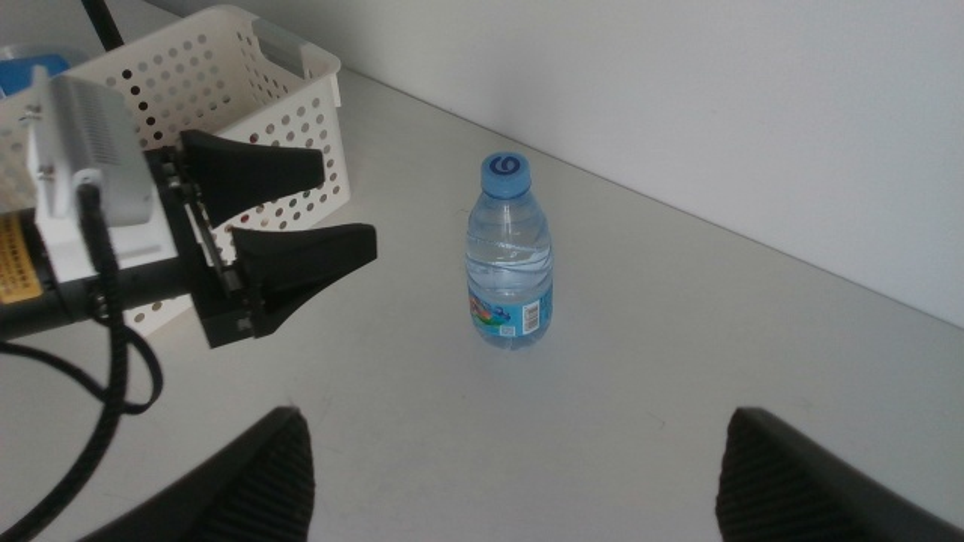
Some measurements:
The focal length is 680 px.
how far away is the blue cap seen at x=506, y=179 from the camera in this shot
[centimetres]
43.6 centimeters.
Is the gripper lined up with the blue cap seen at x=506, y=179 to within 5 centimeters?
Yes.
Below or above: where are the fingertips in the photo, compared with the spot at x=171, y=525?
Above.
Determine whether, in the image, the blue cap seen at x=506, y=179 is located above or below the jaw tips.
Above.
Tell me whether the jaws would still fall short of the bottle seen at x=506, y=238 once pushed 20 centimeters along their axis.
Yes.
